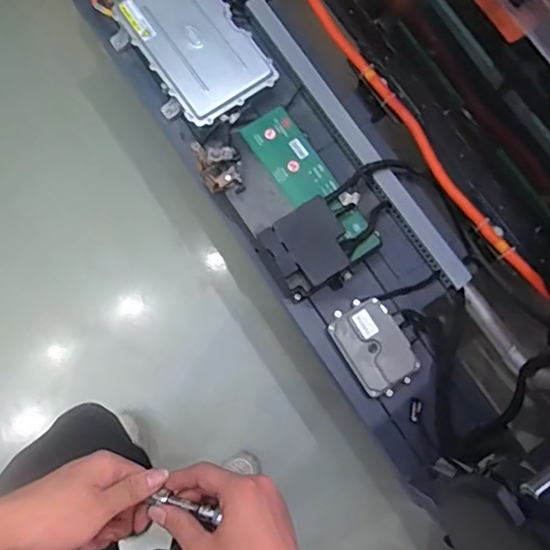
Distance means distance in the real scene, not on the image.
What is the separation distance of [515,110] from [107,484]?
3.221 ft

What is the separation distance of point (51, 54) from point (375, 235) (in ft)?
3.926

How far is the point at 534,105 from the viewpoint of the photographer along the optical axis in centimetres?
101.9

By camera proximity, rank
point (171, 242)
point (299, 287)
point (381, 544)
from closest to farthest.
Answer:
point (299, 287) < point (381, 544) < point (171, 242)

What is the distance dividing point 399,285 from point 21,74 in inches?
52.78

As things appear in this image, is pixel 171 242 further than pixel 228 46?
Yes

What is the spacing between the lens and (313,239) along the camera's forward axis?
3.301ft

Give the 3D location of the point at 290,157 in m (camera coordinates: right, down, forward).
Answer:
(0.031, -0.229, 1.065)

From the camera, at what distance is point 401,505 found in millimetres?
1323

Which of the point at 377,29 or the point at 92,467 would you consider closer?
the point at 92,467

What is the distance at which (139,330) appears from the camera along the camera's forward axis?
150.9 centimetres

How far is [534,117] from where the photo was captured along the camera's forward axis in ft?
3.351

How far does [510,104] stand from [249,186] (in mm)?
525

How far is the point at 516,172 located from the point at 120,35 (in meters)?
0.862

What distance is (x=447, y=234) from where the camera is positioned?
1109mm

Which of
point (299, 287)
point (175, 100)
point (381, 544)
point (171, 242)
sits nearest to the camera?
point (299, 287)

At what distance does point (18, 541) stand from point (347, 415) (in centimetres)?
110.8

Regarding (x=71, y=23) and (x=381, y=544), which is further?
(x=71, y=23)

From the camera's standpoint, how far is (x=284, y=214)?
1.043 metres

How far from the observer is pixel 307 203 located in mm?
1014

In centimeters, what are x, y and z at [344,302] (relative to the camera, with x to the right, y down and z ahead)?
(13.7, 5.4, 106.6)

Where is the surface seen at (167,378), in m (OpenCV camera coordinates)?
(-0.280, 0.271, 1.420)

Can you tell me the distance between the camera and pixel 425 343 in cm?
104.2
